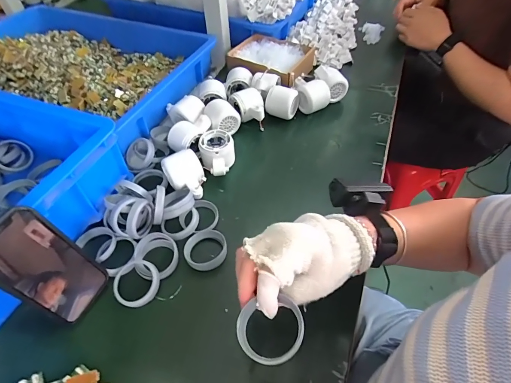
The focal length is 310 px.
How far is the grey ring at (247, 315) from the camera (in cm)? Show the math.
Endpoints: (279, 293), (279, 364)
True span ≈ 6.3 cm
Span in pixels = 364 - 293 = 71 px
Distance from the camera = focal length × true span / span in pixels = 310 × 6.3 / 71 = 27.5 cm
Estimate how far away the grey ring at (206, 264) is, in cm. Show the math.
Endpoints: (183, 250), (227, 250)
True span ≈ 6.1 cm
Span in pixels = 227 - 183 = 44 px
Distance from the camera = focal length × true span / span in pixels = 310 × 6.1 / 44 = 43.0 cm
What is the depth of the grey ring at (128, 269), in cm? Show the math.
Endpoints: (136, 260), (136, 307)
True span ≈ 6.2 cm
Span in pixels = 307 - 260 = 47 px
Distance from the camera = focal length × true span / span in pixels = 310 × 6.2 / 47 = 40.9 cm
